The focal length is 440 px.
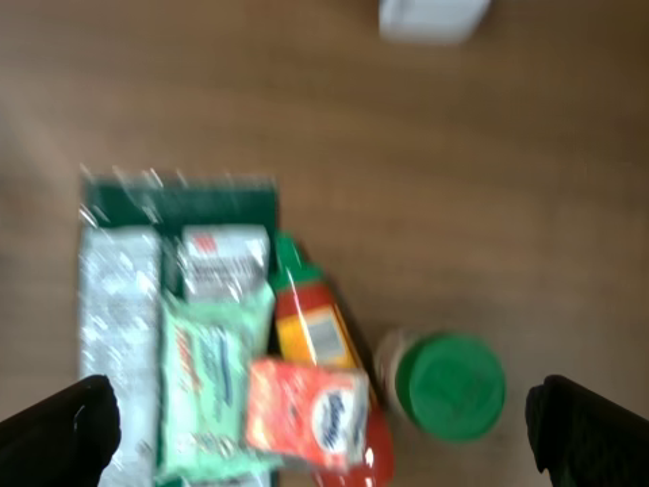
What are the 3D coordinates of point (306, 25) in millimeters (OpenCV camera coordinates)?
(-15, -188, 377)

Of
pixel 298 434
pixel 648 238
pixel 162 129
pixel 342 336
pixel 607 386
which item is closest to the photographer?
pixel 298 434

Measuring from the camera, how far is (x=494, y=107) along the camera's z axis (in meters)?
0.40

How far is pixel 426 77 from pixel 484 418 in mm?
284

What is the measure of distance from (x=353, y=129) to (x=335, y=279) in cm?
12.8

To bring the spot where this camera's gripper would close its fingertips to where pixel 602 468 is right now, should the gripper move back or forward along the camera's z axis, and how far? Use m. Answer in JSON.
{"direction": "back", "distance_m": 0.019}

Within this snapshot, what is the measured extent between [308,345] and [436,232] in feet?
0.50

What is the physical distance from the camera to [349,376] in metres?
0.25

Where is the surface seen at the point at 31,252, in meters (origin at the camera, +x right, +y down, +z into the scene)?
(-0.210, 0.006, 0.314)

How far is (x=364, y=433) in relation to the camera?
0.863 ft

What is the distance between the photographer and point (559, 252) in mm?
387

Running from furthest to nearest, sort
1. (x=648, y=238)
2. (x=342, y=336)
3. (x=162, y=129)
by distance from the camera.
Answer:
(x=648, y=238), (x=162, y=129), (x=342, y=336)

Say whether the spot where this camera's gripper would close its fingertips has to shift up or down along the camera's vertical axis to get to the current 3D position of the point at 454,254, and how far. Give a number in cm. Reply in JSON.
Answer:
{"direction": "up", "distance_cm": 2.4}

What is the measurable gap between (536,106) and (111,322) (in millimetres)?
404

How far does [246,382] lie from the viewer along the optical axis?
278 mm

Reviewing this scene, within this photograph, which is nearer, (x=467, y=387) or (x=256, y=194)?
(x=467, y=387)

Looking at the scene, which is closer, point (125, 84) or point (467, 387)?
point (467, 387)

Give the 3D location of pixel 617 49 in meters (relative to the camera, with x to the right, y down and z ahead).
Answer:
(0.293, -0.194, 0.430)

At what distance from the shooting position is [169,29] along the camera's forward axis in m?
0.36

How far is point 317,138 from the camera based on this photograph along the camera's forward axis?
364 millimetres

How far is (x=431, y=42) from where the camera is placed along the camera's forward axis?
15.59 inches

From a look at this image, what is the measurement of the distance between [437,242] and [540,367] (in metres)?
0.14

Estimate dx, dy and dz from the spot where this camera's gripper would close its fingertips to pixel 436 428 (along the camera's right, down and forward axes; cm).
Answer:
(6.7, 7.7, 16.5)

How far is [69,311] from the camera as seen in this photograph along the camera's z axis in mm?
313

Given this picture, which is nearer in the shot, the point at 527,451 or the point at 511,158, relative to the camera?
the point at 527,451

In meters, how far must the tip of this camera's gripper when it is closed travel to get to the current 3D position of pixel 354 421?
0.17

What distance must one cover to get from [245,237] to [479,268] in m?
0.20
